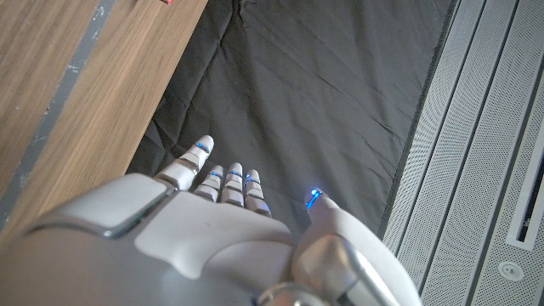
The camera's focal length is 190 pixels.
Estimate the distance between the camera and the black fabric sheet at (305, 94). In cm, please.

around 59 cm

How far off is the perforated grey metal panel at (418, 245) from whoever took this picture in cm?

around 121 cm

